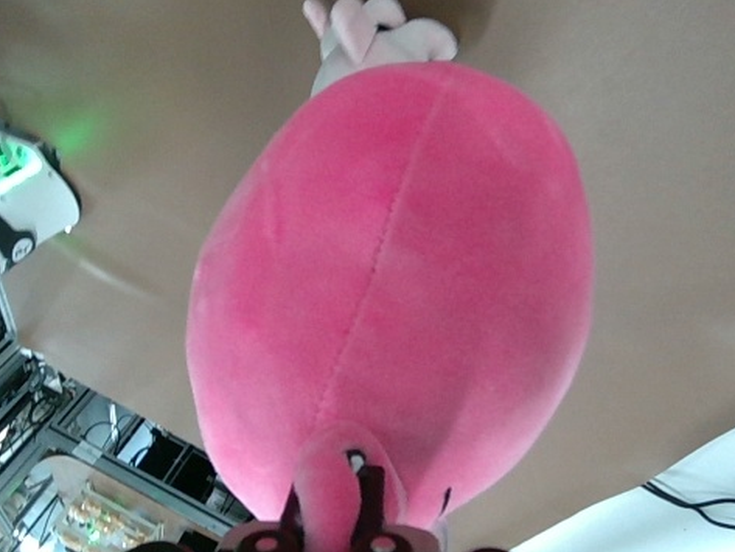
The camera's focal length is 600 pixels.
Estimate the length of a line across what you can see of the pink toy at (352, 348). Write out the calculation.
Physical size ≈ 14.4 cm
Opposite edges: (232, 488), (550, 120)
Apparent size = √((550 - 232)² + (488 - 120)²) = 486 px
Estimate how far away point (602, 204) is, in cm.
59.4
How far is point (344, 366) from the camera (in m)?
0.150
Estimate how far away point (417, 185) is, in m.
0.165
